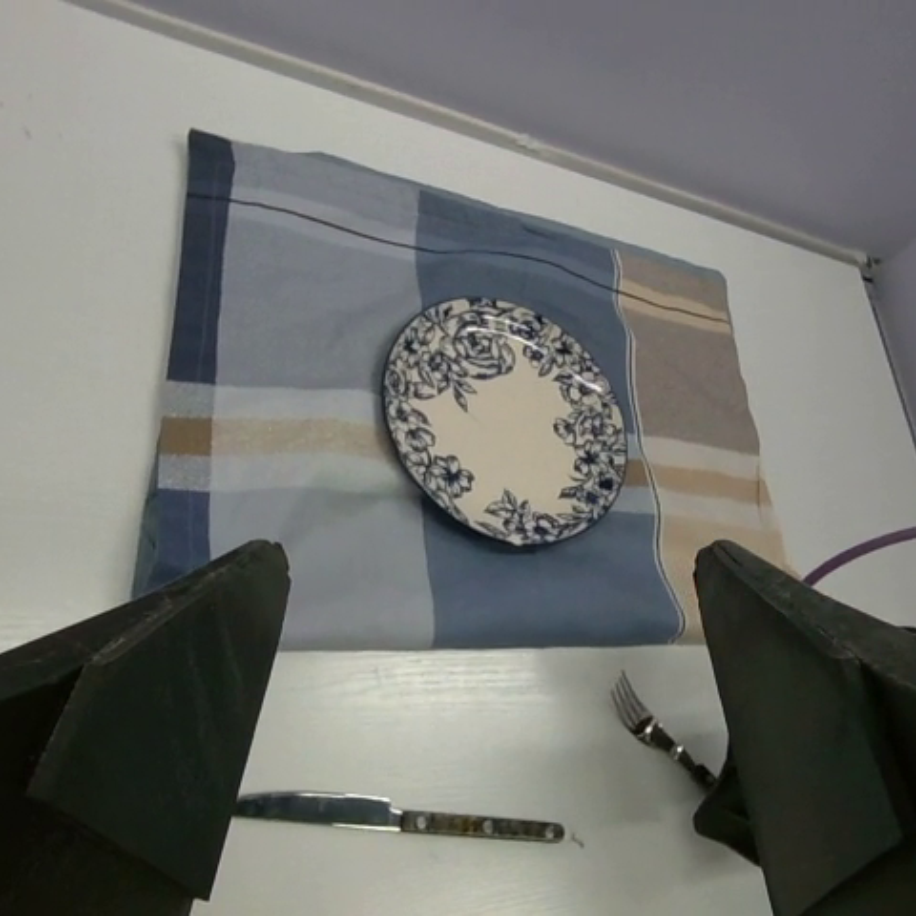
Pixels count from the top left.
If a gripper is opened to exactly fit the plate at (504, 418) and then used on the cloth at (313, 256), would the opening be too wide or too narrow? Too narrow
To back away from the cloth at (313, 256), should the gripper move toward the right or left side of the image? Right
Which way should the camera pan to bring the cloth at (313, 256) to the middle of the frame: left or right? Left
